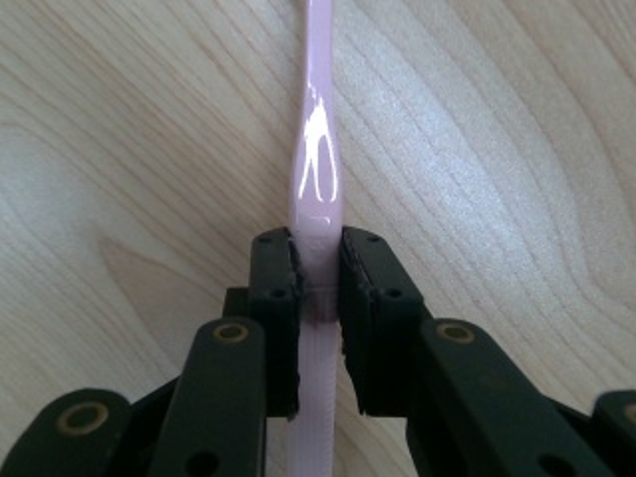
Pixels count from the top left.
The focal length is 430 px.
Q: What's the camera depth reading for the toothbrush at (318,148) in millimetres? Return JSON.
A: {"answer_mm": 96}
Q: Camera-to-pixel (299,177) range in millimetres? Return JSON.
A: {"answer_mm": 93}
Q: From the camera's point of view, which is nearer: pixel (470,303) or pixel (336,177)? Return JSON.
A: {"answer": "pixel (336,177)"}
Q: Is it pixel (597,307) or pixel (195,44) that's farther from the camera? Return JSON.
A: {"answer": "pixel (597,307)"}
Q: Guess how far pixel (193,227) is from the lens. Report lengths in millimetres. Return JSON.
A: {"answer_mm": 118}
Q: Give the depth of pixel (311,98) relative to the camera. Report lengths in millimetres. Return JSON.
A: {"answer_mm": 108}
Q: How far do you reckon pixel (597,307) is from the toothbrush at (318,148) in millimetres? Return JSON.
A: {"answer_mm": 97}
